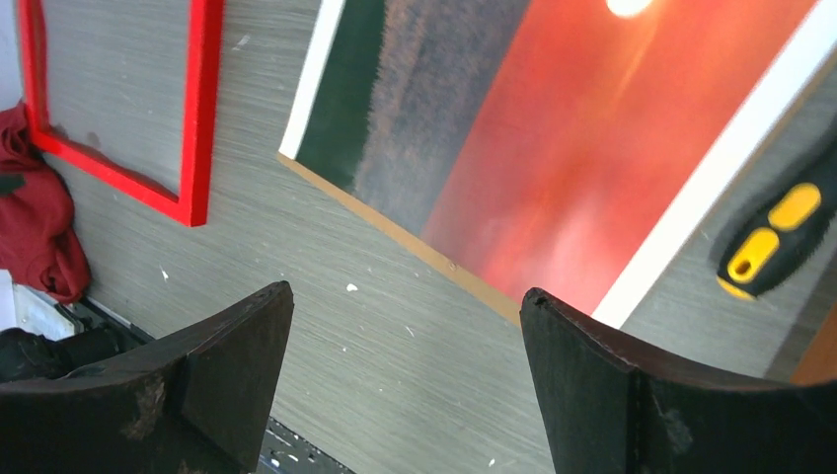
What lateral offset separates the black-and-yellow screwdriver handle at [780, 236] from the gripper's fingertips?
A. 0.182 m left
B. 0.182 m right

B.

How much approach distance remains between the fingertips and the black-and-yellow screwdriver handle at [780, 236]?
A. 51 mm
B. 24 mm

A.

